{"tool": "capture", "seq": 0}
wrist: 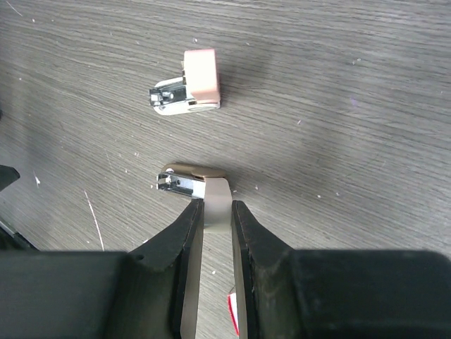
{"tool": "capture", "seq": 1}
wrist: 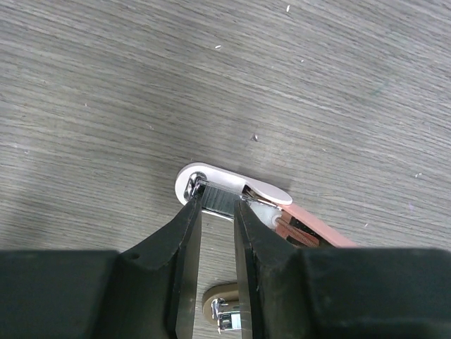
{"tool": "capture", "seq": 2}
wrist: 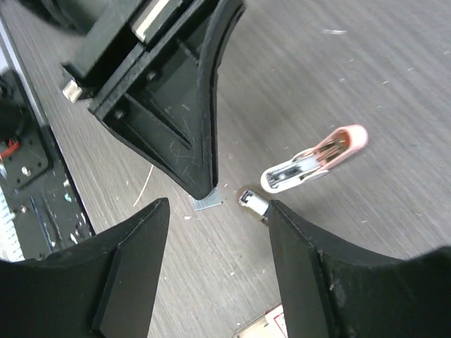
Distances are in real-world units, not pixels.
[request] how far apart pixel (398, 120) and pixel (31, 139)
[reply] 18.4 inches.
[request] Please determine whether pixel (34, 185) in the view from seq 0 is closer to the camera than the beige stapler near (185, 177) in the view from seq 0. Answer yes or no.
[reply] No.
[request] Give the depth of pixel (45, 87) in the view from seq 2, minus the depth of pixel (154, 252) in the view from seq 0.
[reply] 13.5 inches.
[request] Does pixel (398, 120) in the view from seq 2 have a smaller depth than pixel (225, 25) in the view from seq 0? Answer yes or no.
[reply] No.
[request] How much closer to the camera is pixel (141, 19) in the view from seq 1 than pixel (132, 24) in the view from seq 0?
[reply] 4.0 inches.
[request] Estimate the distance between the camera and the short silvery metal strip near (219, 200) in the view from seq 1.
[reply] 6.5 inches.
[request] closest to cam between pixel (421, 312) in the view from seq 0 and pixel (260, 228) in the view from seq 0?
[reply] Pixel (421, 312) in the view from seq 0.
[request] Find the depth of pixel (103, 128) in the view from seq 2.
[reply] 14.8 inches.
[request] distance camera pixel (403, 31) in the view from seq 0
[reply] 5.9 inches.
